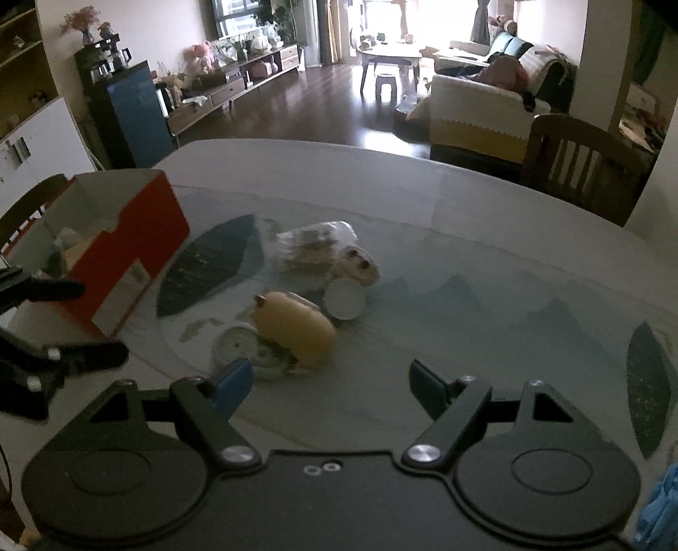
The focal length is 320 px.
Can you tell if point [210, 234] is more than 17 cm away from the camera? -> Yep.
Point [215, 119] is how far from point [210, 234]? -> About 291.6 cm.
In this picture, how far from the camera is point [339, 243]? -> About 35.4 cm.
Please tell me the depth of point [88, 165] as seen from the camera. -> About 147.1 cm.
Depth estimate for point [215, 119], please. -> About 263.0 cm.
the depth at point [524, 101]? -> About 122.2 cm.
